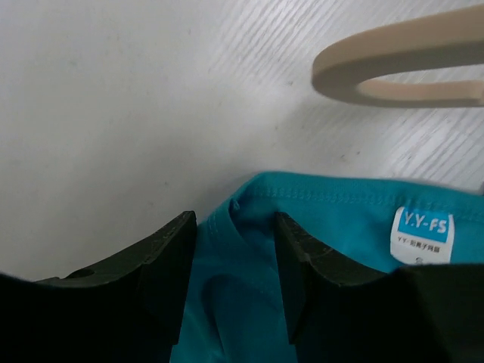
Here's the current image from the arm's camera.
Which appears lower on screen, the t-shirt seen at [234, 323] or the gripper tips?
the t-shirt seen at [234, 323]
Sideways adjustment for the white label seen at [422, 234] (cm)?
right: 9.0
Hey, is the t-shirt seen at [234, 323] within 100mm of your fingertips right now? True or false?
true
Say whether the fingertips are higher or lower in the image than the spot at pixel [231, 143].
lower
